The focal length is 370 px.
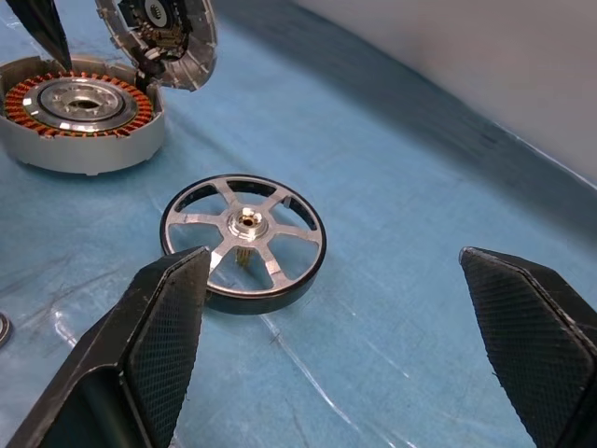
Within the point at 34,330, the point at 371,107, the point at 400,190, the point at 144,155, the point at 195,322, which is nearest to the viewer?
the point at 195,322

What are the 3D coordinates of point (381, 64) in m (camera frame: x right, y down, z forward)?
(0.122, -0.221, 0.501)

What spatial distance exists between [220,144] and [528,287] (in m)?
0.25

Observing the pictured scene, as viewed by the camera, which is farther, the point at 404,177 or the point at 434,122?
the point at 434,122

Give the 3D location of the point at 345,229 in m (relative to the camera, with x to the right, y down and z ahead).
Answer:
(0.037, 0.002, 0.258)

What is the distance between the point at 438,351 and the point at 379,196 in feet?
0.43

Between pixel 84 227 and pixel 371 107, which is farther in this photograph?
pixel 371 107

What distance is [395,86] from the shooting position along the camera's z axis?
46.7 cm

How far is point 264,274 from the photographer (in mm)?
199

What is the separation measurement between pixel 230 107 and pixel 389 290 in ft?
0.69

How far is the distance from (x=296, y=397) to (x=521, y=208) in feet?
0.98

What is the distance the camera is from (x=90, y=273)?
183mm

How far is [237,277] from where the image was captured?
204 mm

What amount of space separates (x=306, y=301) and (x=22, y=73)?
0.22 meters

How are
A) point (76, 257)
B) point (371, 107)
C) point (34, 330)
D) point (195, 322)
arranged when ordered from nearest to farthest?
point (195, 322)
point (34, 330)
point (76, 257)
point (371, 107)

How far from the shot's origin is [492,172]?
1.256ft

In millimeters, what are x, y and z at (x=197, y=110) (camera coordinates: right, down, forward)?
(-82, -98, 312)

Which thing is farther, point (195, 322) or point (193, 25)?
point (193, 25)

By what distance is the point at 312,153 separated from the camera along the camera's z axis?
313 mm

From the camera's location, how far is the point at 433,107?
448 mm

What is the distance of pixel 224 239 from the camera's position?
0.19 meters

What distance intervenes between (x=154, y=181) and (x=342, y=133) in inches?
7.41

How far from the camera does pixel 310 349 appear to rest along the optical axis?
189 millimetres
